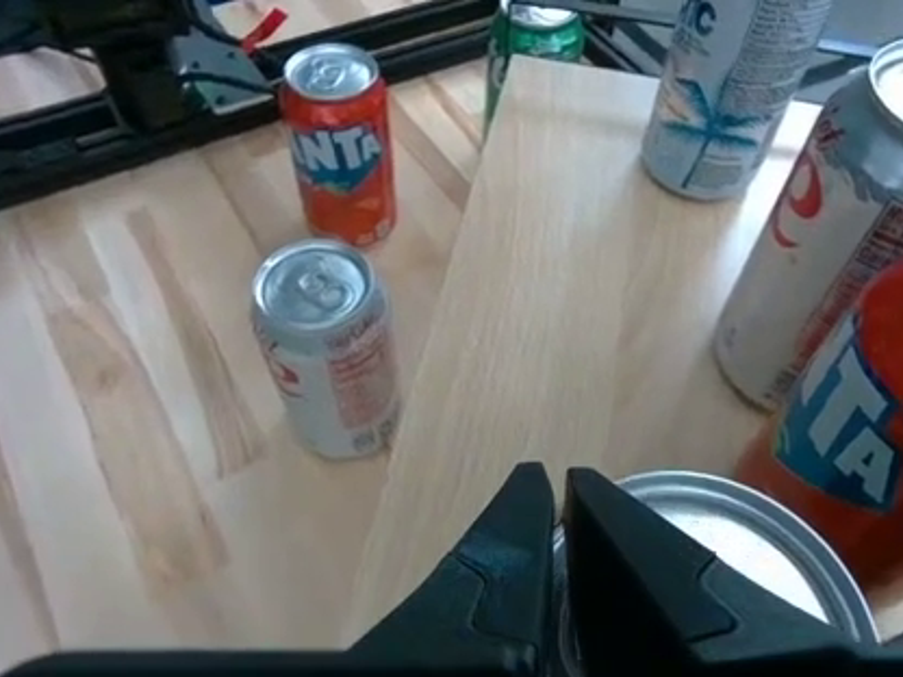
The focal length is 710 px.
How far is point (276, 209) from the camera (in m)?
0.516
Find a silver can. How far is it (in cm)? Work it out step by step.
Position in the image: (322, 317)
Endpoints: (268, 359), (392, 338)
Apparent size = sqrt((392 - 268)^2 + (359 - 338)^2) = 126 px
Physical size: about 5.8 cm
Depth = focal length * physical size / apparent size = 710 * 5.8 / 126 = 32.7 cm
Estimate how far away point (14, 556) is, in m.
0.366
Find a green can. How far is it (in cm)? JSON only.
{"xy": [535, 31], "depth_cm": 45.3}
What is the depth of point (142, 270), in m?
0.477
